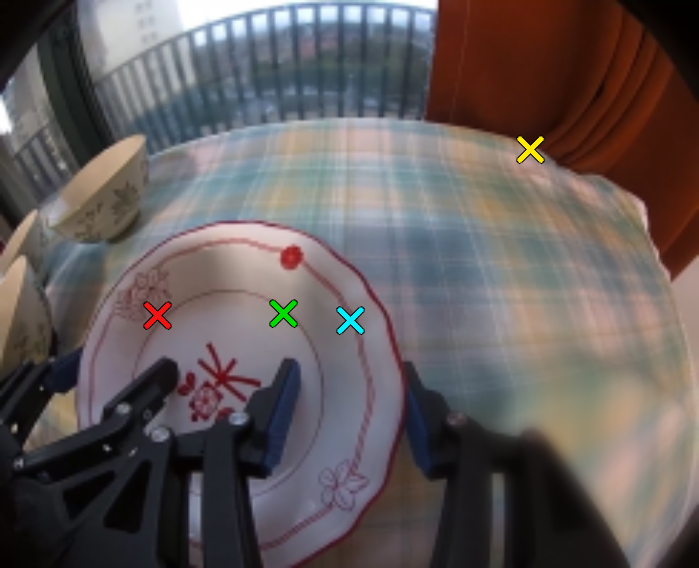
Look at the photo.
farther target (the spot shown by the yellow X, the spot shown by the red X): The spot shown by the yellow X
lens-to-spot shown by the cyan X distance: 4.6 inches
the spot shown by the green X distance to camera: 5.3 inches
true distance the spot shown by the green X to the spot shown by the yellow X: 13.3 inches
